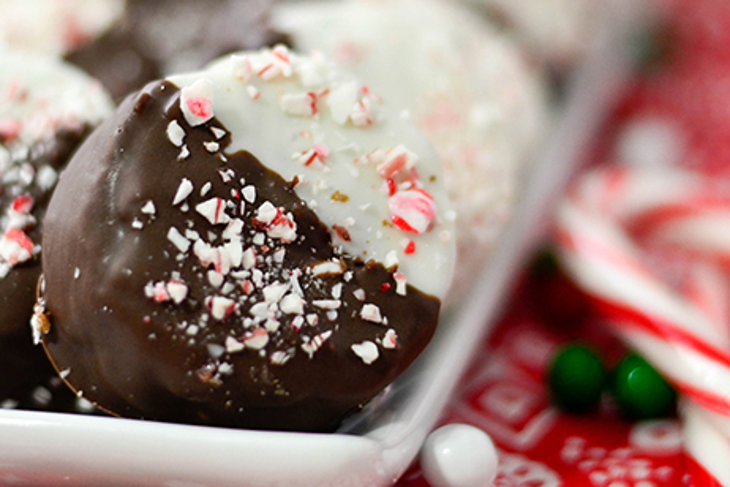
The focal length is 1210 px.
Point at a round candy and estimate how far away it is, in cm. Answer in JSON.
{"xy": [245, 250], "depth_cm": 14.3}
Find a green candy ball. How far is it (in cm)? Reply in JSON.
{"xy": [575, 378], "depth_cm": 17.1}
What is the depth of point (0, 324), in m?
0.15
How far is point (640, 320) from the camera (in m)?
0.18
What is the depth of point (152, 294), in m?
0.14
